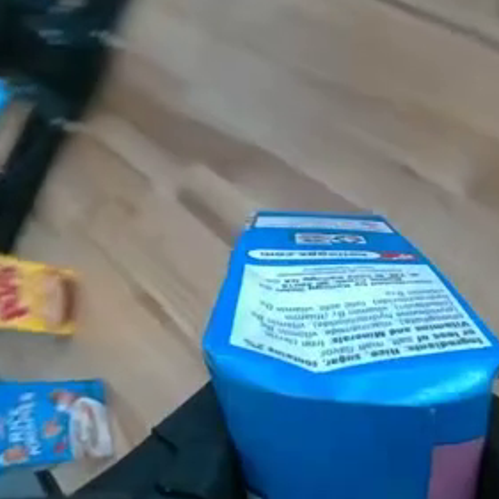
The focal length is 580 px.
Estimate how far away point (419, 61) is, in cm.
42.2
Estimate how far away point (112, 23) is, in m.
0.66
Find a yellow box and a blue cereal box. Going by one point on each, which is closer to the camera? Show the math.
Yellow box: pixel (2, 293), depth ≈ 56.3 cm
Blue cereal box: pixel (357, 359), depth ≈ 7.5 cm
Comparison: 7.5 < 56.3
Closer to the camera: blue cereal box
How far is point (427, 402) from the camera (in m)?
0.07
